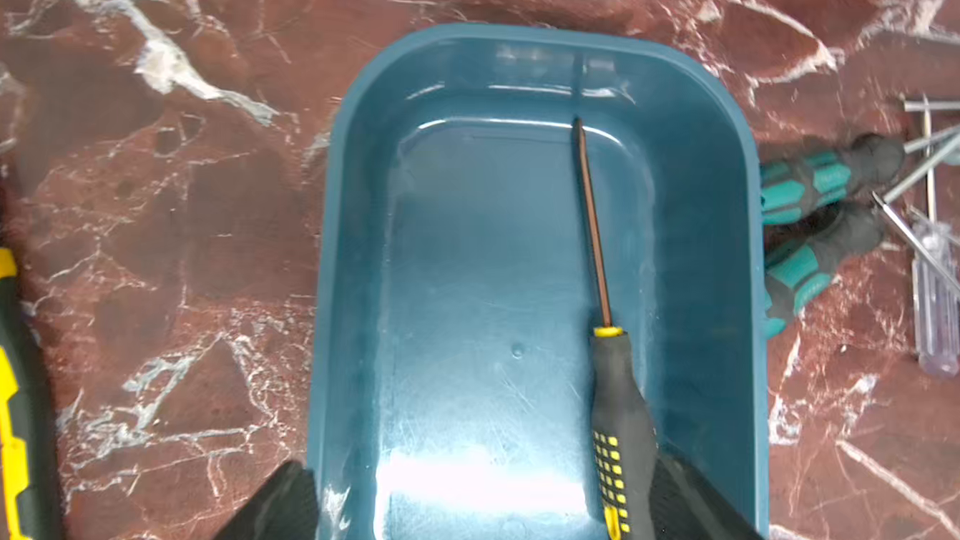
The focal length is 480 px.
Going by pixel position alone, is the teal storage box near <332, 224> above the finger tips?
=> yes
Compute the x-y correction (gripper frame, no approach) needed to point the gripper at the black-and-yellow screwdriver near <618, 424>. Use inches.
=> right by 2.4 in, down by 3.5 in
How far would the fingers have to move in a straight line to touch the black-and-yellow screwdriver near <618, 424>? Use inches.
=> 5.4 in
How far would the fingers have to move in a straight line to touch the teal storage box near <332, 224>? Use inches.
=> 3.9 in
